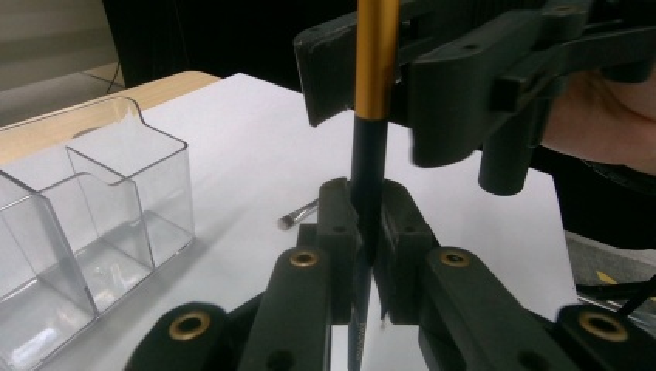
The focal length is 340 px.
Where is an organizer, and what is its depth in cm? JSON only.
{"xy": [96, 211], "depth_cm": 17.0}
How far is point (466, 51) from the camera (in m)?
0.071
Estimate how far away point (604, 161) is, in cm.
17.5
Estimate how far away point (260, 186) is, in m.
0.329
